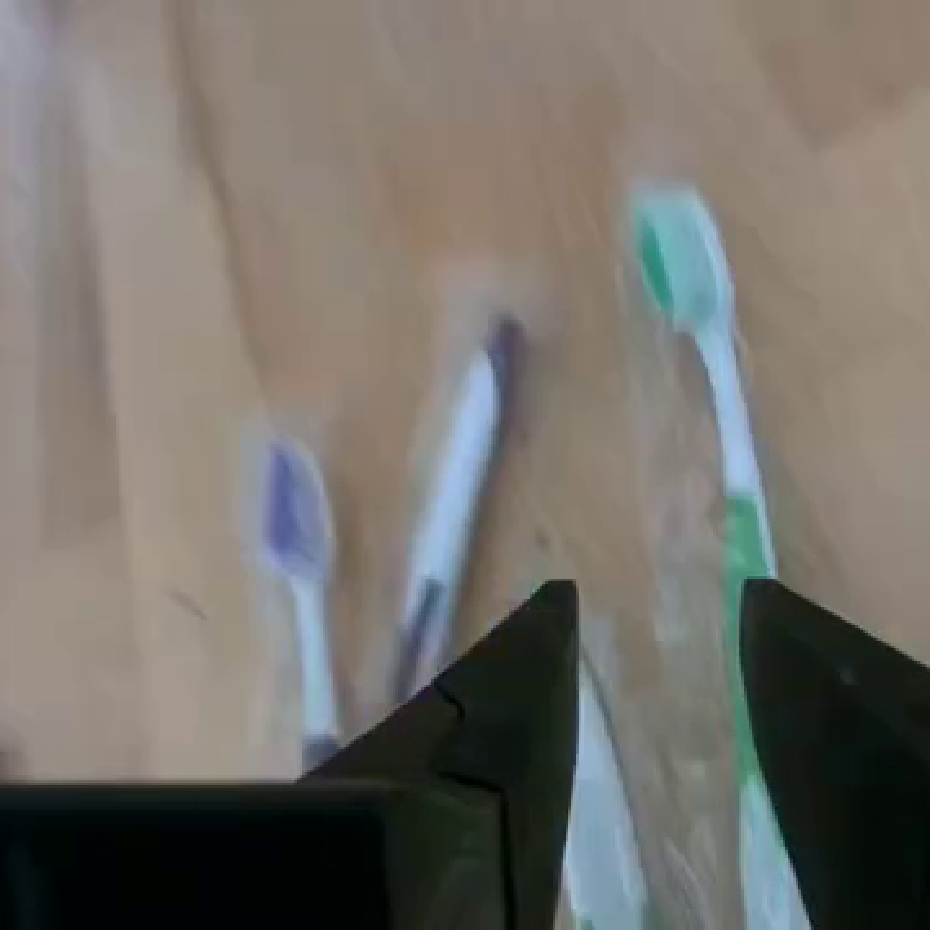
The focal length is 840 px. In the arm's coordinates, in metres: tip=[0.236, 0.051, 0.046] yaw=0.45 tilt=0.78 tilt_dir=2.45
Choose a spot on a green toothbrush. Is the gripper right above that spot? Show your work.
Green toothbrush: pixel (747, 548)
Going straight down, the gripper lands at: (732, 648)
Gap right in the image ≈ 0.003 m
Gap up in the image ≈ 0.018 m
Image right, in the arm's axes = (cos(yaw), sin(yaw)) = (cos(0.45), sin(0.45)) = (0.900, 0.435)
Image up, in the arm's axes = (-sin(yaw), cos(yaw)) = (-0.435, 0.900)
Move = gap right × image right + gap up × image up = 0.003 × (0.900, 0.435) + 0.018 × (-0.435, 0.900) = (-0.005, 0.018) m
New position = tip + move = (0.236, 0.051) + (-0.005, 0.018) = (0.231, 0.069) m
Length of the move = √((-0.005)² + 0.018²) = 0.019 m
Lined up (within 0.02 m)? 0.019 < 0.02, so yes
